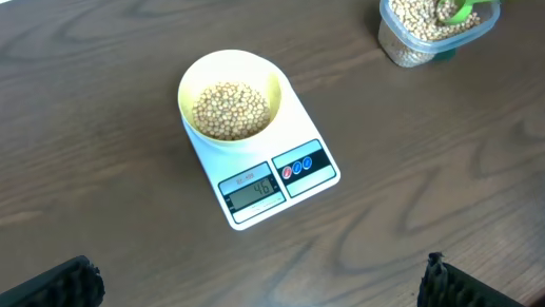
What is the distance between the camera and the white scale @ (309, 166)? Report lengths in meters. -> 0.431 meters or so.
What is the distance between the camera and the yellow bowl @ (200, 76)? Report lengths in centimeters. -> 41.2 centimeters or so.
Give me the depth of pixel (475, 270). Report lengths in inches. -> 16.4 inches from the camera.
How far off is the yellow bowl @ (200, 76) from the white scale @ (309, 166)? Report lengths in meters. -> approx 0.172 meters
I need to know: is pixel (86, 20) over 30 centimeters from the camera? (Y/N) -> Y.
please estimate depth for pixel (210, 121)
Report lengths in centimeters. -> The camera is 40.8 centimeters from pixel (210, 121).
